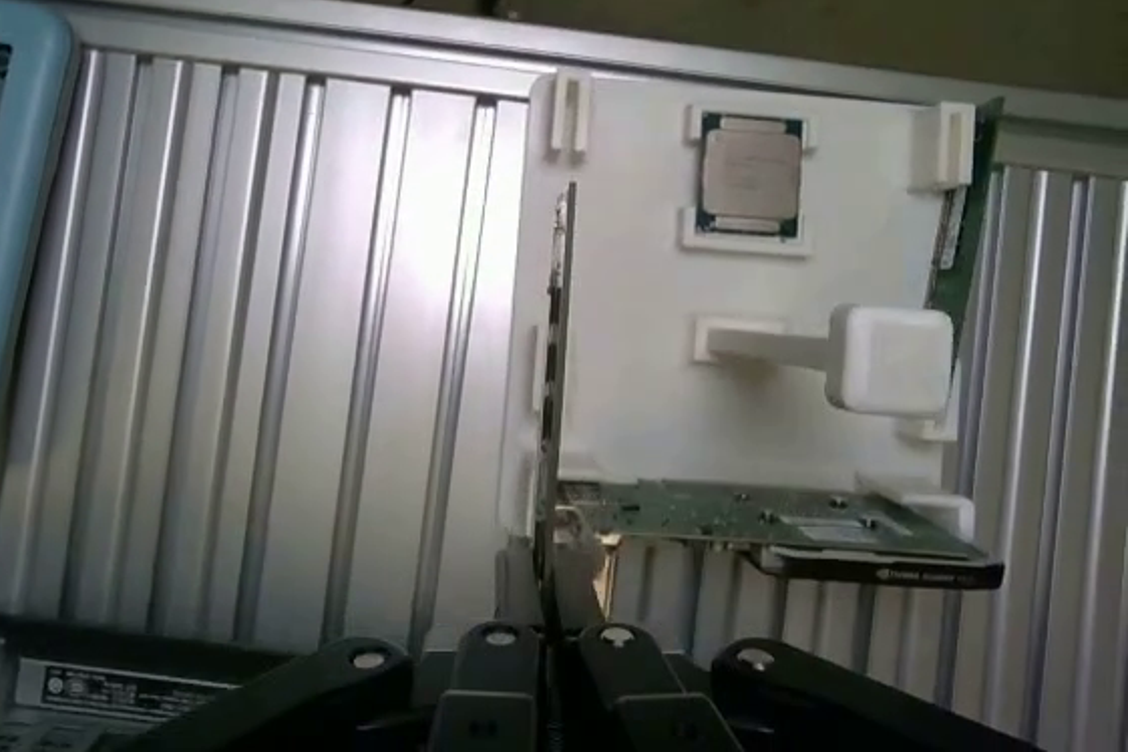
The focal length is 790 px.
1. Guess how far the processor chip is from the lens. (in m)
0.342
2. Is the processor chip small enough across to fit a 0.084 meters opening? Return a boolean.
True
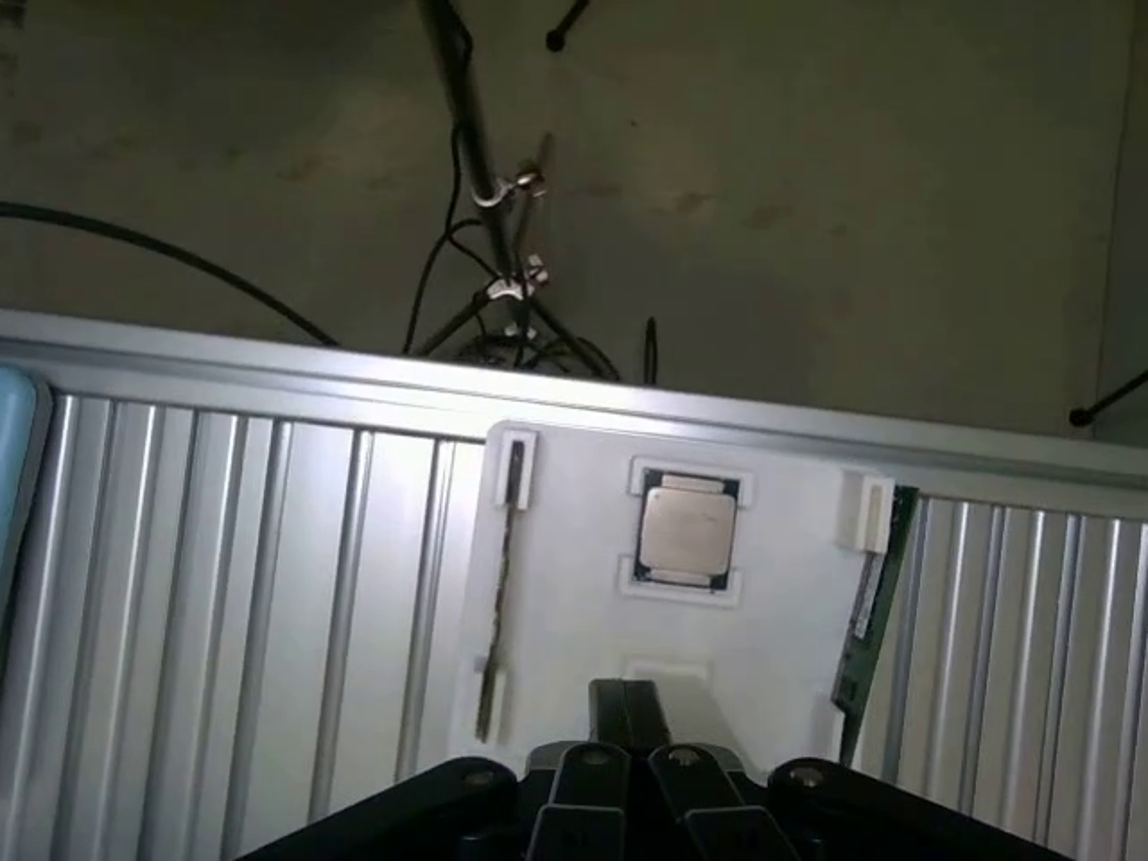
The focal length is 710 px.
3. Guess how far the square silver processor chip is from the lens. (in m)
0.326
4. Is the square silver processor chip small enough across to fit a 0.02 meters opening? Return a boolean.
False
